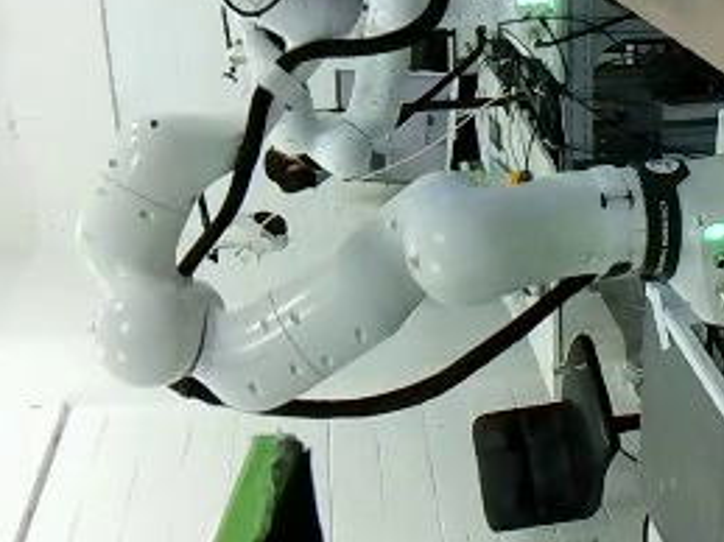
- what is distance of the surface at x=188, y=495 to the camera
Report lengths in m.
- 3.863 m
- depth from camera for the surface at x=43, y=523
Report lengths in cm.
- 367.9 cm
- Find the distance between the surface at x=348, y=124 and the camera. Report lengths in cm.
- 203.2 cm
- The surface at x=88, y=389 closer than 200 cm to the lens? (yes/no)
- no
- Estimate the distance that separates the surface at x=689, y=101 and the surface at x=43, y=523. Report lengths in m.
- 2.792 m
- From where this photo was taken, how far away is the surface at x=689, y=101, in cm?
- 242.6 cm
